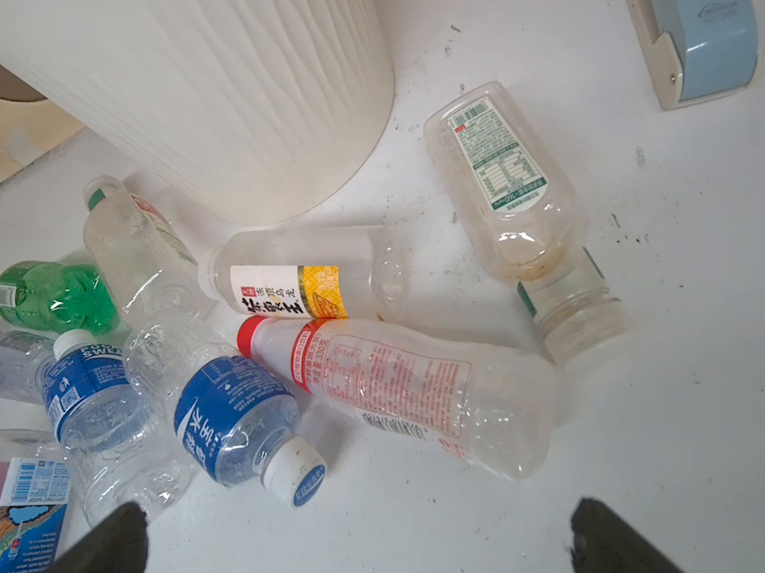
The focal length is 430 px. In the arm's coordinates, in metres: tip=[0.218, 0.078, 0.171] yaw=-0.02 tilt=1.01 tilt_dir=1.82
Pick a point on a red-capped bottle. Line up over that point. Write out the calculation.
Red-capped bottle: at (395, 393)
Spot straight below the gripper: (476, 522)
Gap right in the image ≈ -0.024 m
Gap up in the image ≈ 0.054 m
Image right, in the arm's axes = (cos(yaw), sin(yaw)) = (cos(-0.02), sin(-0.02)) = (1.000, -0.020)
Image up, in the arm's axes = (-sin(yaw), cos(yaw)) = (0.020, 1.000)
Move = gap right · image right + gap up · image up = -0.024 · (1.000, -0.020) + 0.054 · (0.020, 1.000) = (-0.023, 0.054) m
New position = tip + move = (0.218, 0.078) + (-0.023, 0.054) = (0.195, 0.132) m
Length of the move = √((-0.023)² + 0.054²) = 0.059 m
Lined up before the move (within 0.02 m)? 0.059 ≥ 0.02, so no
